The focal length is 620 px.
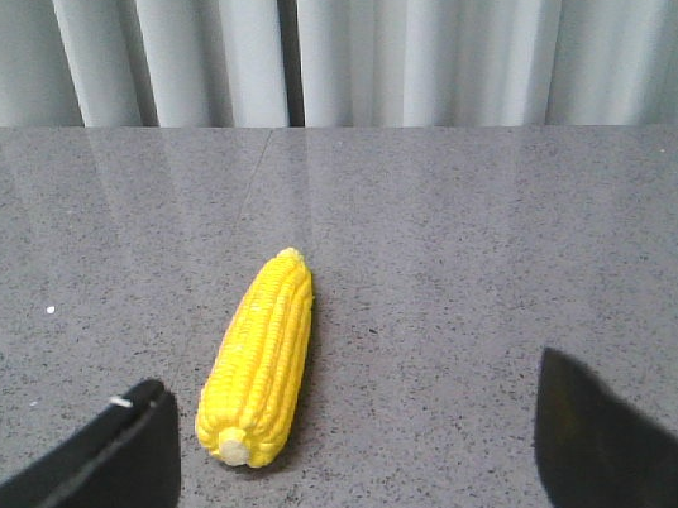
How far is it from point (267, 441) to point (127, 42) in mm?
557

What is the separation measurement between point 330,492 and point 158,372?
14.1 centimetres

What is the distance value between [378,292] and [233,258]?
12.4 cm

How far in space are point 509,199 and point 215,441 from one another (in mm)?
361

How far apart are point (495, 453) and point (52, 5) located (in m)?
0.65

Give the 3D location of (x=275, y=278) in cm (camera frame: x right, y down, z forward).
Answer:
(-4.1, 1.6, 40.0)

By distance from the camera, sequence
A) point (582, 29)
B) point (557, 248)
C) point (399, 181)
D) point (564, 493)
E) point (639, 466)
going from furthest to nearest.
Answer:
point (582, 29) → point (399, 181) → point (557, 248) → point (564, 493) → point (639, 466)

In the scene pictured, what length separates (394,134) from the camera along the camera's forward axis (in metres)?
0.70

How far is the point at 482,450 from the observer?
0.34m

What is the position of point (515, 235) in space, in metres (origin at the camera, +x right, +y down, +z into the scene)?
(0.146, -0.015, 0.514)

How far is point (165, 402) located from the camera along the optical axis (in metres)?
0.11

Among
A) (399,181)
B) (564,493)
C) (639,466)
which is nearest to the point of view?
(639,466)

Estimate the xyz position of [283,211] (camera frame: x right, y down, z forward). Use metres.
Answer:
(-0.050, -0.038, 0.561)

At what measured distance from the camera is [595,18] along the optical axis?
2.156ft

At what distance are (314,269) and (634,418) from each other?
397mm

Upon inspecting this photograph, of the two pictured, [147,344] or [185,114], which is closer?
[147,344]

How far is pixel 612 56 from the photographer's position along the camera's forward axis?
674 mm

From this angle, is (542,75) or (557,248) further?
(542,75)

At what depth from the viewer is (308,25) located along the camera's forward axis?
0.67 metres

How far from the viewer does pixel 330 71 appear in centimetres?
69.6

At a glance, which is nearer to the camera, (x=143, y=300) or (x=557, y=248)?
(x=143, y=300)

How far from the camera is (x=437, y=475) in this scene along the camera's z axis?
32.5cm

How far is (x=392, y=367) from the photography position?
392mm
